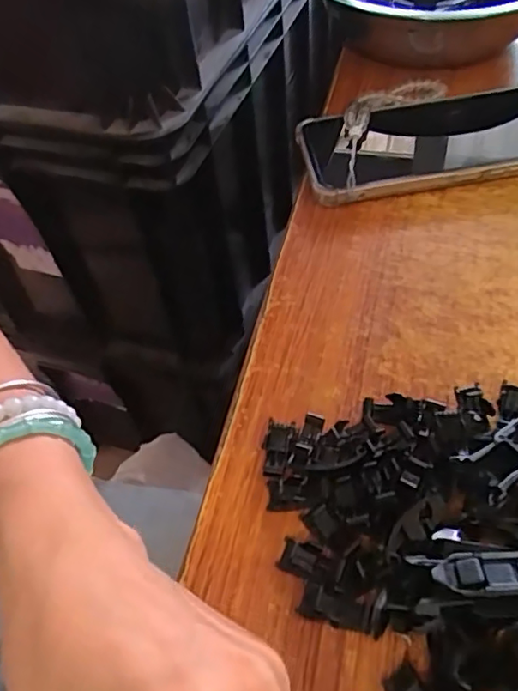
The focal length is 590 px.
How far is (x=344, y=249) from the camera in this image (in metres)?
0.333

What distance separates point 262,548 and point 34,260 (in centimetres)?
45.5

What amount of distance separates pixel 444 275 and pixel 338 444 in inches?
4.67

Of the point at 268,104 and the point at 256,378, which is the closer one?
the point at 256,378

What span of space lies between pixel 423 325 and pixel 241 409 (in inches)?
3.93

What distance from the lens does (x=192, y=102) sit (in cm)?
41.0

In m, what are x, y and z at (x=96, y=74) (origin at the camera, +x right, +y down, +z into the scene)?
(-0.107, -0.178, 0.375)

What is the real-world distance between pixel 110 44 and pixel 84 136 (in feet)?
0.250

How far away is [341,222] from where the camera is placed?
34.5cm

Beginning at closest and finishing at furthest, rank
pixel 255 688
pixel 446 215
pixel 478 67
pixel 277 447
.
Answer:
1. pixel 255 688
2. pixel 277 447
3. pixel 446 215
4. pixel 478 67

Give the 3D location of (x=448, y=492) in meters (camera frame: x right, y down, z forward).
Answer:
(0.073, 0.056, 0.232)

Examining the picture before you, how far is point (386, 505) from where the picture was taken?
0.765ft

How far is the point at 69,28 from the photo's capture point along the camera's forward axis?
0.351m

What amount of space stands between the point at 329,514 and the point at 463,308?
0.420ft

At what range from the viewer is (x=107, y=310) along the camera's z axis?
0.624 meters

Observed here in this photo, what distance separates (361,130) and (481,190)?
3.28 inches

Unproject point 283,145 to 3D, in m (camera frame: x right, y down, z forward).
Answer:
(0.029, -0.240, 0.689)

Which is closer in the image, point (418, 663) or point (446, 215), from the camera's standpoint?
point (418, 663)

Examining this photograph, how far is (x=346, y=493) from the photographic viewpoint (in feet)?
0.787

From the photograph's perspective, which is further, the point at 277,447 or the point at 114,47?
the point at 114,47

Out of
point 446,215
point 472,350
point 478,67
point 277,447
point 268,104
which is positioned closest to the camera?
point 277,447

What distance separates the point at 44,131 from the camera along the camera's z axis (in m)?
0.424

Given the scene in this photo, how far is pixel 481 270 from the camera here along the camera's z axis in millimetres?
313
